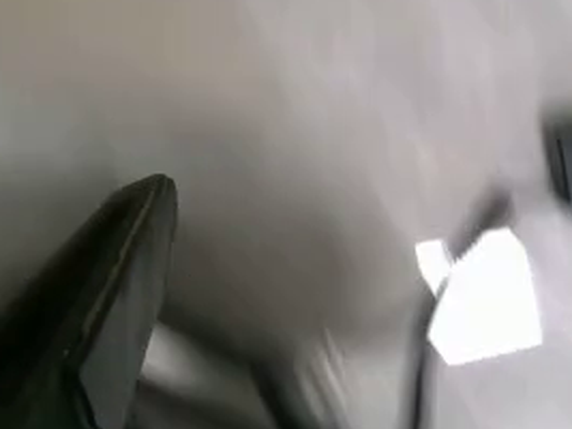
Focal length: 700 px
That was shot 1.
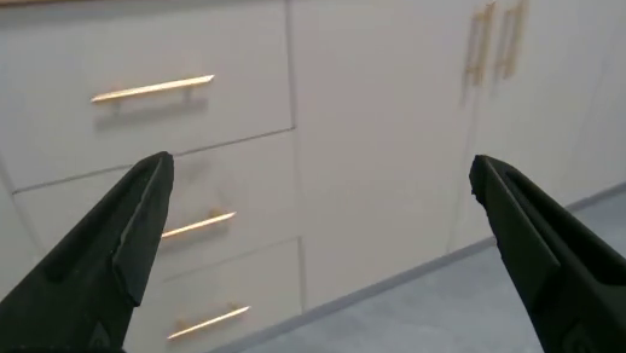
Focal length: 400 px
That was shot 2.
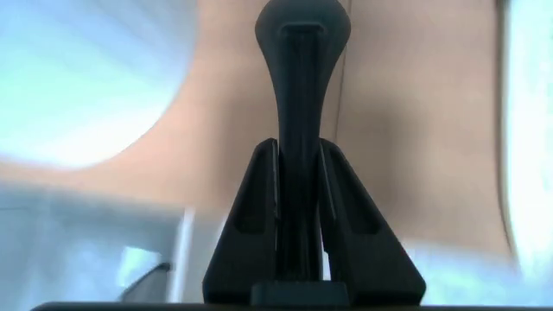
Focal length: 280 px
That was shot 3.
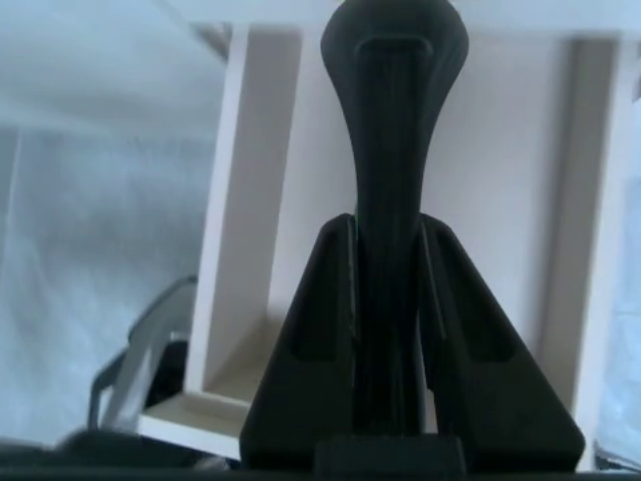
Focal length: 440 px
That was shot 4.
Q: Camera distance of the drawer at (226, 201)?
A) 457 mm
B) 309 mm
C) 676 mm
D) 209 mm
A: A)
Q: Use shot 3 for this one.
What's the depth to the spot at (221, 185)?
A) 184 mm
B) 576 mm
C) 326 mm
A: A)
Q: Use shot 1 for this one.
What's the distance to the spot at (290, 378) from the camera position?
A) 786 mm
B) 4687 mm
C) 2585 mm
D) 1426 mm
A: A)
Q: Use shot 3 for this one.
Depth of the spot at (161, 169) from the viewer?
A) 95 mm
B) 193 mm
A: B)
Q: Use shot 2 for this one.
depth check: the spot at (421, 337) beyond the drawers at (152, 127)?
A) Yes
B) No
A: A)
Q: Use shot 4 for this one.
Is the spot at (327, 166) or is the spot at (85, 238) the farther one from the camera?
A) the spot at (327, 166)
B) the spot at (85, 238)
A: B)
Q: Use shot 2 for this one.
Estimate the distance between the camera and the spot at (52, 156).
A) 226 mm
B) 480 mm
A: B)
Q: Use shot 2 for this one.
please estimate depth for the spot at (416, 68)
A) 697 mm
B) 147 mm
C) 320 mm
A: A)
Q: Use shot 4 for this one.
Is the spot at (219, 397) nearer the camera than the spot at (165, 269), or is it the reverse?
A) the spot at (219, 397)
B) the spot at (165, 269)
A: A)
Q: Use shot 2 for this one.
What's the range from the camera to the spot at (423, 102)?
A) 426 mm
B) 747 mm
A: B)
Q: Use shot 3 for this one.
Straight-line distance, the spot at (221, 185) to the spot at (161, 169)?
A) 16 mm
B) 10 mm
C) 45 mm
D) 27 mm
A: C)
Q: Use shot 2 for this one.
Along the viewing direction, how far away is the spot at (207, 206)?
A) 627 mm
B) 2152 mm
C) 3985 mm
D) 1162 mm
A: A)
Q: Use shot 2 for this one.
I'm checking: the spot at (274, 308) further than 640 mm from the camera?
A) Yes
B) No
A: A)
